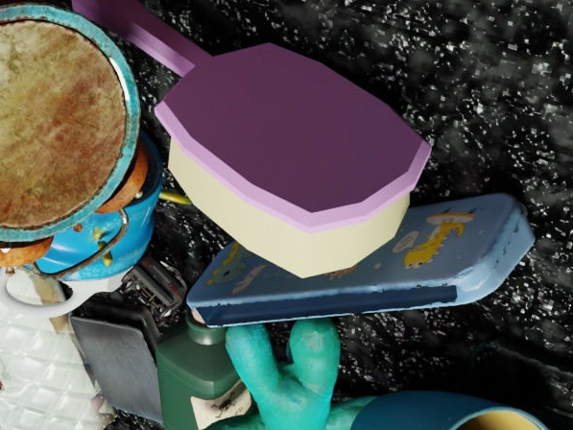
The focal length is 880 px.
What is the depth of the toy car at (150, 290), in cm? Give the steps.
Edges: (132, 267), (179, 310)
True span: about 4.4 cm
Span in pixels = sqrt((179 - 132)^2 + (310 - 267)^2) = 64 px
Distance from the camera = focal length * true span / span in pixels = 880 * 4.4 / 64 = 60.5 cm
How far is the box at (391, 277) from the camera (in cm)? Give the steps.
Edges: (187, 299), (534, 238)
True span: about 18.6 cm
Span in pixels = sqrt((534 - 187)^2 + (299 - 238)^2) = 352 px
Distance from the camera = focal length * true span / span in pixels = 880 * 18.6 / 352 = 46.5 cm
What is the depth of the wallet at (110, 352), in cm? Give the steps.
Edges: (109, 298), (156, 423)
True span: about 11.0 cm
Span in pixels = sqrt((156 - 109)^2 + (423 - 298)^2) = 134 px
Distance from the camera = focal length * true span / span in pixels = 880 * 11.0 / 134 = 72.2 cm
